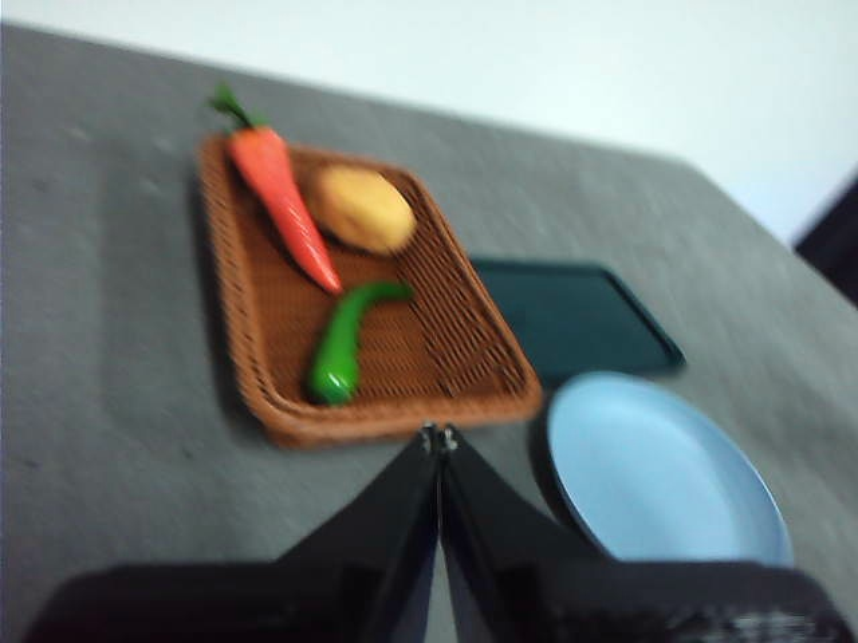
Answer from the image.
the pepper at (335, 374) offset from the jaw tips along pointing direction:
22 centimetres
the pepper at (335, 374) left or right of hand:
left
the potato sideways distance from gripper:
7 centimetres left
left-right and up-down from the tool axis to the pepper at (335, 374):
6 centimetres left and 9 centimetres down
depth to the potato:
48 centimetres
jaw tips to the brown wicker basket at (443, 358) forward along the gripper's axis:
30 centimetres
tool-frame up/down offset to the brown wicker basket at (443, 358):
11 centimetres down
